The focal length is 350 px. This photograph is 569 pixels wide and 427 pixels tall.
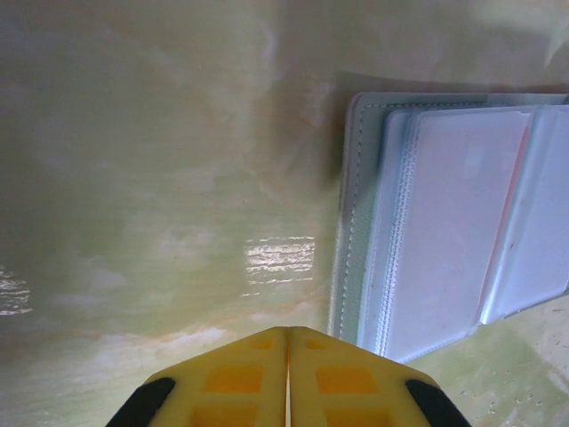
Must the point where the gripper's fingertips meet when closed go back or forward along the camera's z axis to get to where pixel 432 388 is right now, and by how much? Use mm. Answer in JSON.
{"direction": "back", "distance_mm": 34}

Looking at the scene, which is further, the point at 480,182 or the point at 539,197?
the point at 539,197

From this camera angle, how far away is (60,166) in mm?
74

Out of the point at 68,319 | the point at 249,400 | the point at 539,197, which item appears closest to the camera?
the point at 249,400

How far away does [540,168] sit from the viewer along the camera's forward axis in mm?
134

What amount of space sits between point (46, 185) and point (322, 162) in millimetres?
68

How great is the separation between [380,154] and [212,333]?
0.07 m

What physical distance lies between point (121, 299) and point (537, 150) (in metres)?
0.15

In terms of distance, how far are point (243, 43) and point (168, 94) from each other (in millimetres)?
21

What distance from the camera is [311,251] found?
11.1 cm

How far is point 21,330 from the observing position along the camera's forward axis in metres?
0.08

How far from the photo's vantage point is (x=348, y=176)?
4.03 inches

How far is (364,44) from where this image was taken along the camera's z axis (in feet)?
0.31

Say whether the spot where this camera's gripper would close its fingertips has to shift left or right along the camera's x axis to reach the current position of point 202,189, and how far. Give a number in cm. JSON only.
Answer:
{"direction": "left", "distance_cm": 2.2}

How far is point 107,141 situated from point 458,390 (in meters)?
0.21

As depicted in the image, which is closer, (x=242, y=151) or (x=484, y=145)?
(x=242, y=151)

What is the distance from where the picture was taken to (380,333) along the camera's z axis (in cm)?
12.6

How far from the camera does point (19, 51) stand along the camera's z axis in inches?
2.54

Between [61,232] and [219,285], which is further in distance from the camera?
[219,285]

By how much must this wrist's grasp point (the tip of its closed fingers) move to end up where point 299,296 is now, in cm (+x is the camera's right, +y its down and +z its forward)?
(0.4, -0.2, 2.0)

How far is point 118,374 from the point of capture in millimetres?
96

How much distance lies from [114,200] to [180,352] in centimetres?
5.0

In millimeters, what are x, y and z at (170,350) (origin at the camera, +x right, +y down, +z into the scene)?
(-33, 40, 101)

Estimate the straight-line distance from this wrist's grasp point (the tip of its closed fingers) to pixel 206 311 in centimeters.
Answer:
2.5

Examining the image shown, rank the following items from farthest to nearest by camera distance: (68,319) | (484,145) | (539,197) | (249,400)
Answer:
(539,197) > (484,145) > (68,319) > (249,400)

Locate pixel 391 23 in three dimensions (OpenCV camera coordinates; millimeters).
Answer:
(30, -52, 96)

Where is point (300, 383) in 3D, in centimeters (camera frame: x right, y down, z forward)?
(0.3, 3.1, 6.3)
